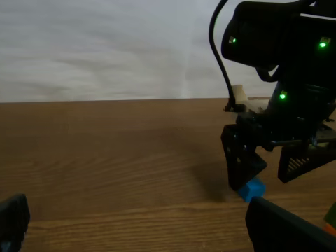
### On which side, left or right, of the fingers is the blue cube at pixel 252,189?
Right.

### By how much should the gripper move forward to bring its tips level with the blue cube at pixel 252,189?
Approx. 0.194 metres.

